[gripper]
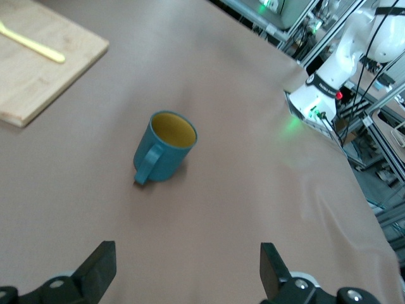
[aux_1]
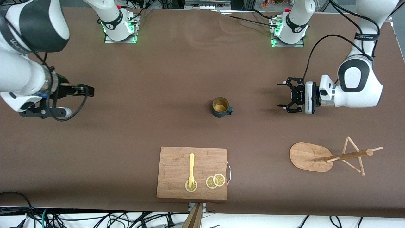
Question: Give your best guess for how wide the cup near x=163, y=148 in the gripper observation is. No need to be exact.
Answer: 0.07 metres

